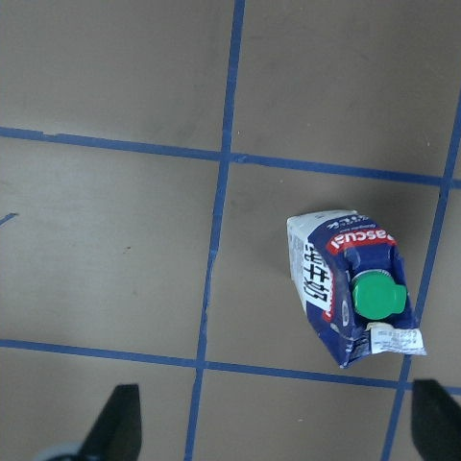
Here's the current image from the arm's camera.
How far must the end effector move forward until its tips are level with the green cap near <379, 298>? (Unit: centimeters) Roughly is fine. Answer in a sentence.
The axial distance from the jaws to the green cap near <379, 298> is 14cm.
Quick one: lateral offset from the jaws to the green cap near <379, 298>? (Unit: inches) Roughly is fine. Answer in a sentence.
Laterally, the green cap near <379, 298> lies away from the gripper tips by 3in right.
